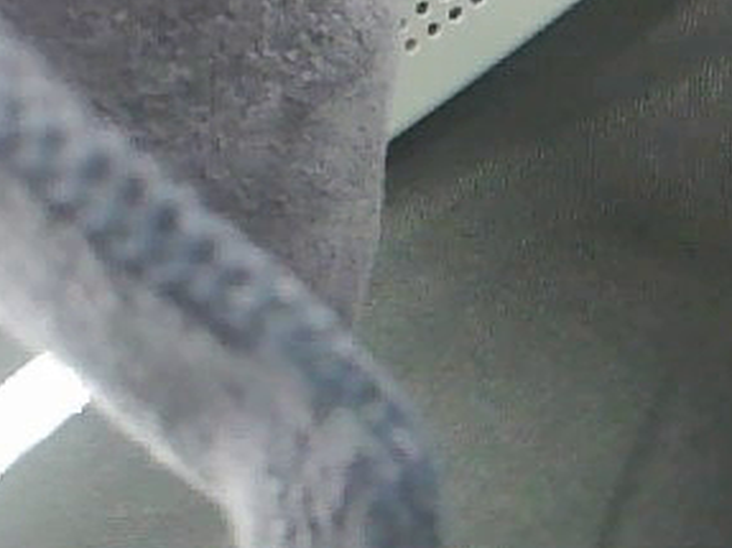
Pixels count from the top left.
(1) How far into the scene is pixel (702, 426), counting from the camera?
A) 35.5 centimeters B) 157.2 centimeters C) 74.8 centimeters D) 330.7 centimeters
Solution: A
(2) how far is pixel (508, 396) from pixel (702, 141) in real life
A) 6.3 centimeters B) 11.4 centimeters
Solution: B
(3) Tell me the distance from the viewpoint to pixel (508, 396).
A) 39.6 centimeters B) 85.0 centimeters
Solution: A
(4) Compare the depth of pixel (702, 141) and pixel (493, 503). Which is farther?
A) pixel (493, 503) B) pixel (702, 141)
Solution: B
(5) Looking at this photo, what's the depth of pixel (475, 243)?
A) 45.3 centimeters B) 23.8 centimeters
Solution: A
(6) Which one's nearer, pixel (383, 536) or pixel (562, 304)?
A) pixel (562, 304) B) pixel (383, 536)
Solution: B
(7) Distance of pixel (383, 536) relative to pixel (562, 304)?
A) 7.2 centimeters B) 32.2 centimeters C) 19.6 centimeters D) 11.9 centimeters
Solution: B
